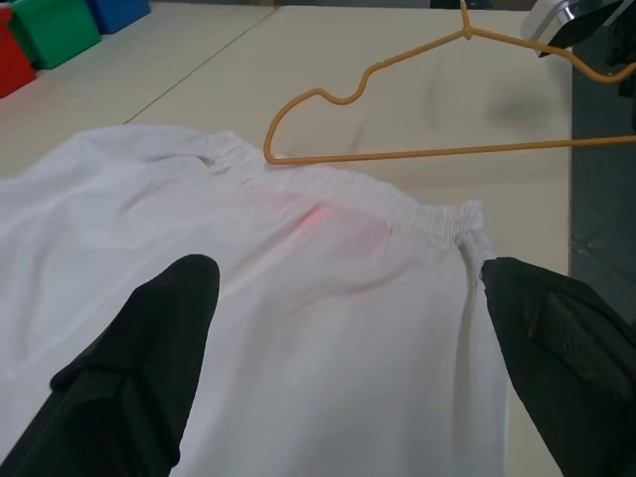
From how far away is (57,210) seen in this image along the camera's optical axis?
27.7cm

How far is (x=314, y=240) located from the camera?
9.56 inches

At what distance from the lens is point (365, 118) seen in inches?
13.51

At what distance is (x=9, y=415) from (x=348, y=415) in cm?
15.9

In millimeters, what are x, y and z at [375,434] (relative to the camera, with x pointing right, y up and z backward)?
(25, -83, -165)

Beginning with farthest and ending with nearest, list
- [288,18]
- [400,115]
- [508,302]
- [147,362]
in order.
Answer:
1. [288,18]
2. [400,115]
3. [508,302]
4. [147,362]

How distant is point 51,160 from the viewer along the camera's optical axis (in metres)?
0.310

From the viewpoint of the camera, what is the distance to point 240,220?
258mm

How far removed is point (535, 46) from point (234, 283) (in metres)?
0.271

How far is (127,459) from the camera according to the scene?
0.060 metres

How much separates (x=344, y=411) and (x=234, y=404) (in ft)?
0.164

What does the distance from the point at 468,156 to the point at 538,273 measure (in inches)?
9.23

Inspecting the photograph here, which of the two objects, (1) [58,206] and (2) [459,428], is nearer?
(2) [459,428]

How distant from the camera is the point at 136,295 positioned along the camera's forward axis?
77 mm

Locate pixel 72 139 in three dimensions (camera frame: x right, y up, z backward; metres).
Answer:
(-0.201, 0.082, -0.317)

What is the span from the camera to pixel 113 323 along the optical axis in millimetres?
69

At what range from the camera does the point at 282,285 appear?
22.1cm

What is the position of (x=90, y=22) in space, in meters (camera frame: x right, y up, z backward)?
(-0.312, 0.300, -0.530)

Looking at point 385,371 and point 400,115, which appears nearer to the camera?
point 385,371

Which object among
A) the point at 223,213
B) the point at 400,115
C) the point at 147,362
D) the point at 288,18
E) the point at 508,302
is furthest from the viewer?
the point at 288,18

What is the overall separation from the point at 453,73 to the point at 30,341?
15.98 inches

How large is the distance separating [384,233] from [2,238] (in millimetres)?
257
